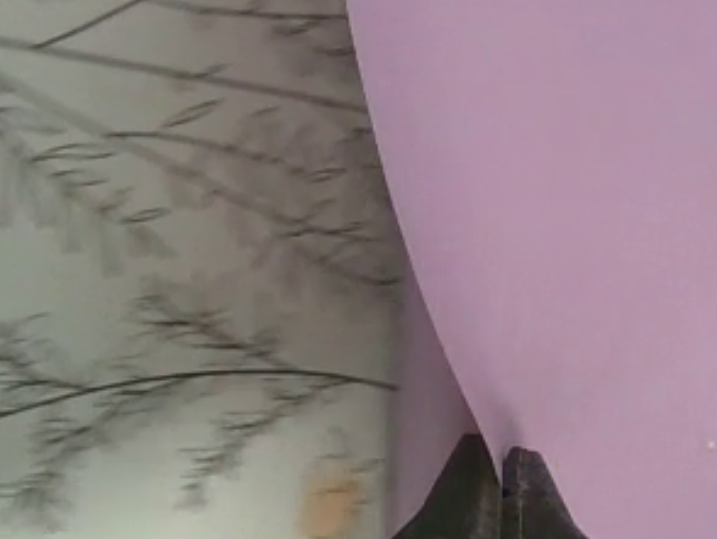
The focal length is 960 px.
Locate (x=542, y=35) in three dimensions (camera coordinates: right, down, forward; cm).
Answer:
(3.3, -4.1, 16.8)

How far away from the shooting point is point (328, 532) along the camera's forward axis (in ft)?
0.563

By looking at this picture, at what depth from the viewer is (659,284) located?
0.199 meters

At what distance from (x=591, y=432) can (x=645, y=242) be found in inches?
1.64

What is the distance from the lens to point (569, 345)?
187mm

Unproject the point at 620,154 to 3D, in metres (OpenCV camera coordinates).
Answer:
(0.051, -0.022, 0.184)

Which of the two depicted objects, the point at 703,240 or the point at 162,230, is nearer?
the point at 162,230

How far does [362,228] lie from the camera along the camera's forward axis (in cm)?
16.3

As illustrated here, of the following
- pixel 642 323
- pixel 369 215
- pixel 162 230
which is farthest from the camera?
pixel 642 323

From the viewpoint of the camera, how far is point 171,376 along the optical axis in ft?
0.488

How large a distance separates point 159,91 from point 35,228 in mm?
25

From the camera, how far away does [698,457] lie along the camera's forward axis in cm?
22.2

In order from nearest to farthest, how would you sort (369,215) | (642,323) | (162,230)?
(162,230)
(369,215)
(642,323)

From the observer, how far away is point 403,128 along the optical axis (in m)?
0.162

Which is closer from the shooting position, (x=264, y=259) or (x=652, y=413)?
(x=264, y=259)

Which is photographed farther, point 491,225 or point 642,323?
point 642,323

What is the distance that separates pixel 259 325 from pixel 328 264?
0.60 inches

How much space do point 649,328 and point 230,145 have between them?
101mm

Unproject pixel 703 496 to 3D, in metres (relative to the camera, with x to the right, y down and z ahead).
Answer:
(0.086, 0.057, 0.227)

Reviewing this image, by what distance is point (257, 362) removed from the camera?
15.7 centimetres

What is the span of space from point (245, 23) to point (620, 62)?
7.4cm

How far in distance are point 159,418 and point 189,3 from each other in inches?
2.38

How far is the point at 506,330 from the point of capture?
179mm
